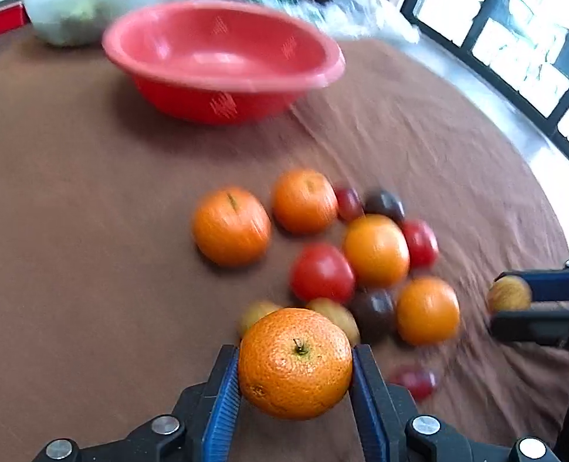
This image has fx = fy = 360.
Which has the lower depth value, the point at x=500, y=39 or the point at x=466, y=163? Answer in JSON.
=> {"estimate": "point at x=466, y=163"}
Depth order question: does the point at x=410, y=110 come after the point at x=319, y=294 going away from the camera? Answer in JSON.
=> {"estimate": true}
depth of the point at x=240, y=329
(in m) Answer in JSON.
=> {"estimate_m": 0.167}
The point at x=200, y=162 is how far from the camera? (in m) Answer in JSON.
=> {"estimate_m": 0.247}
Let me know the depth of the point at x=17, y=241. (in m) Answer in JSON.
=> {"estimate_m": 0.178}
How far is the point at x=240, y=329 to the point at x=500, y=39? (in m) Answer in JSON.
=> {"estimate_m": 2.723}
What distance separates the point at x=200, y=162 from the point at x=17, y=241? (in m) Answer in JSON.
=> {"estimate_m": 0.135}
